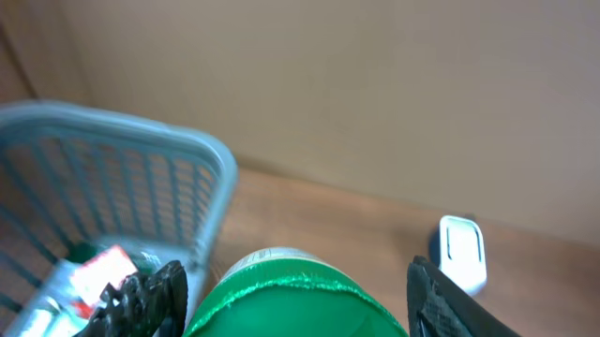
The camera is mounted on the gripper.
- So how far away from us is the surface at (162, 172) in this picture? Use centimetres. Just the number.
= 41.5
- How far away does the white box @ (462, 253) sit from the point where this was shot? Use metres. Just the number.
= 0.587
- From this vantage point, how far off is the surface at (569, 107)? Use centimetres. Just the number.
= 52.2
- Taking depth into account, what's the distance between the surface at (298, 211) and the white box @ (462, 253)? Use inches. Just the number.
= 13.3
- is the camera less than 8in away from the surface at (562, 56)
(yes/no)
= no
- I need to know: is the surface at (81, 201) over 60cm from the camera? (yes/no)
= no
